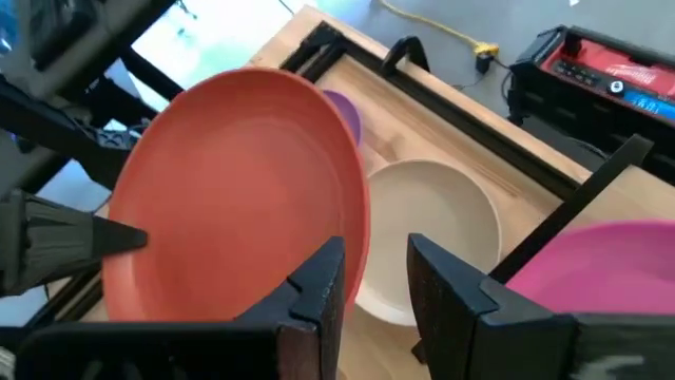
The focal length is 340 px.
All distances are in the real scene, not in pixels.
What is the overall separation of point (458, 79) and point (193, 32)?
2.03m

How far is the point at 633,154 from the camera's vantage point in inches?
8.46

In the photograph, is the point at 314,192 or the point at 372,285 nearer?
the point at 314,192

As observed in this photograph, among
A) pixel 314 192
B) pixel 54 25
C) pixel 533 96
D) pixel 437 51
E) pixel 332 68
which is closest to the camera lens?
pixel 314 192

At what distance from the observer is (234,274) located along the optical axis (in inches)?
9.10

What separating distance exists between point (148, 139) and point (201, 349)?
248mm

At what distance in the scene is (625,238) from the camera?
0.674 feet

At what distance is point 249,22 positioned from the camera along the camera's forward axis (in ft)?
7.54

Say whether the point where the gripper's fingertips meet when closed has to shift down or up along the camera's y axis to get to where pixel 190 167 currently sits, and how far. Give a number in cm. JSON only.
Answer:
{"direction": "up", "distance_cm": 3.6}

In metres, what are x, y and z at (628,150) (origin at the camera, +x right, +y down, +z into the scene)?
(0.181, -0.026, 0.215)

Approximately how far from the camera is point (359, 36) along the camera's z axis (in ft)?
1.92

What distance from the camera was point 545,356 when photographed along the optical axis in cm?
4.3

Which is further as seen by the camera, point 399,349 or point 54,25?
point 54,25

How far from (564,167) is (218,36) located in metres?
2.52

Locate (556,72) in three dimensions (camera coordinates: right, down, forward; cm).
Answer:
(57.1, -32.1, 91.3)

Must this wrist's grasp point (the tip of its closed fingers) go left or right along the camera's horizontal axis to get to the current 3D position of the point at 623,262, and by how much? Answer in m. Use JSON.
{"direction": "right", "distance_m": 0.164}

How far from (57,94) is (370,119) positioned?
63.7 cm

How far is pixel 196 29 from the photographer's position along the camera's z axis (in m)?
2.51

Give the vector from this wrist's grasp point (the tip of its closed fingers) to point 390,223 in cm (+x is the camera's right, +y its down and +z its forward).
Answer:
(5.0, 2.3, 33.7)

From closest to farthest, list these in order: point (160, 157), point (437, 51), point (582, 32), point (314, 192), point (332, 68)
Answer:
1. point (314, 192)
2. point (160, 157)
3. point (332, 68)
4. point (582, 32)
5. point (437, 51)

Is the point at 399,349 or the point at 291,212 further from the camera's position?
the point at 399,349

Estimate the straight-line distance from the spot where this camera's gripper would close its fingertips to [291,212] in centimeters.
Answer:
12.0

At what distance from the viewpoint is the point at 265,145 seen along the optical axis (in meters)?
0.23

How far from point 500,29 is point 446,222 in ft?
4.69

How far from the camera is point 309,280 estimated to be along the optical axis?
0.07 metres

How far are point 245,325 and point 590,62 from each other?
1.12 metres

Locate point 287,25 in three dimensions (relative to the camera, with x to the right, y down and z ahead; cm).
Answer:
(-11.2, -32.5, 66.9)
